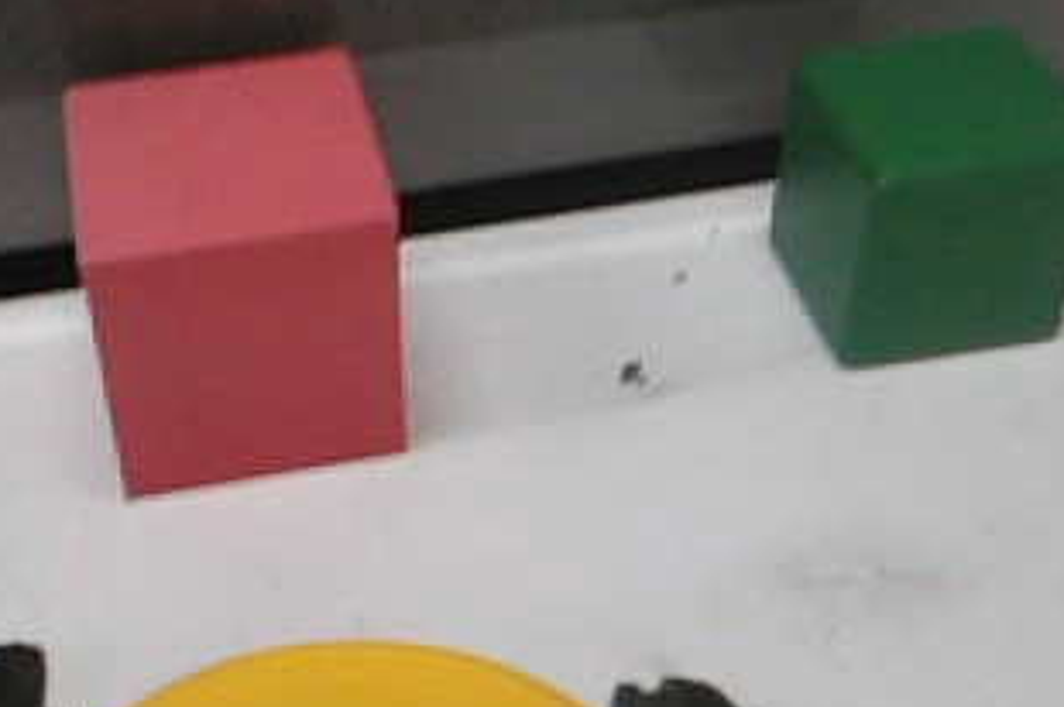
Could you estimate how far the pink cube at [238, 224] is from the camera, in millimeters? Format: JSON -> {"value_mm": 311}
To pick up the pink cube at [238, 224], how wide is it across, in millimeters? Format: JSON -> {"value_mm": 57}
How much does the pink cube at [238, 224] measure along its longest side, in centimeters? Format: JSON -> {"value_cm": 8}
